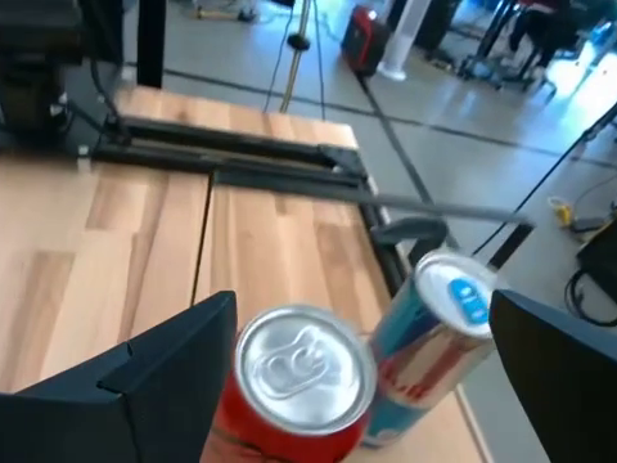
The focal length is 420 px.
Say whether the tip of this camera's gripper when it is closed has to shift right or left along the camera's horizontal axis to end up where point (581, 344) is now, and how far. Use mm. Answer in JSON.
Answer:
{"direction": "right", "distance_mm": 33}

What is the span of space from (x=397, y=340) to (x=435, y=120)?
10.410ft

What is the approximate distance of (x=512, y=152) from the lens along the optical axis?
3.07 metres

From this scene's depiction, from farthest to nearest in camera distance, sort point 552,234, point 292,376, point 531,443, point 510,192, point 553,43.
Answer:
point 553,43 → point 510,192 → point 552,234 → point 531,443 → point 292,376

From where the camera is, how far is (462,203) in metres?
2.31

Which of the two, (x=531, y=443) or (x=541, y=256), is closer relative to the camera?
(x=531, y=443)

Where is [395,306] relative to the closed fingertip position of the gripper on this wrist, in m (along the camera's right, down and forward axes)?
(0.028, 0.019, 0.101)

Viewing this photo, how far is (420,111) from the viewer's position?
10.367 feet

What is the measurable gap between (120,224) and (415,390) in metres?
0.32

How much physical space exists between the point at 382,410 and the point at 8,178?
0.40 metres

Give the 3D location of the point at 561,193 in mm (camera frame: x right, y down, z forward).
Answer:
(1754, -263, 2778)

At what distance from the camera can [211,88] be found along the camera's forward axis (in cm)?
246.3

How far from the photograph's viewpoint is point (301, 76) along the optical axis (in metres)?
2.99

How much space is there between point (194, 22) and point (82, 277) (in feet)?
10.78

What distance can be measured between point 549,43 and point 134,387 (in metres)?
5.08

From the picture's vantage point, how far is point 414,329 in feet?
0.63

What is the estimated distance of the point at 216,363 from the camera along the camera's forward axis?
92 millimetres

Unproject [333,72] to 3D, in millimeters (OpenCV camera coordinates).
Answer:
(199, -1235, 3223)

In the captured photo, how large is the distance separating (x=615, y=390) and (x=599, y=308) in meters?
2.27

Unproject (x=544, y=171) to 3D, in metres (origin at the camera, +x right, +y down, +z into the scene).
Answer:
(1.747, -0.442, 2.972)

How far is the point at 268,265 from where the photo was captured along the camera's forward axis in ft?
1.36

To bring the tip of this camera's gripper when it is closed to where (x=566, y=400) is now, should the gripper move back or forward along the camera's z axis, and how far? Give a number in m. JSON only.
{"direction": "back", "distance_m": 0.032}

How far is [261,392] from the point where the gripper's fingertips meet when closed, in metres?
0.06

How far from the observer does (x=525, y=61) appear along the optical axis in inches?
170.27

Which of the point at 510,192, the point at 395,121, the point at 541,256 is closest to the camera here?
the point at 541,256

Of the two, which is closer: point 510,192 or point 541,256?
point 541,256
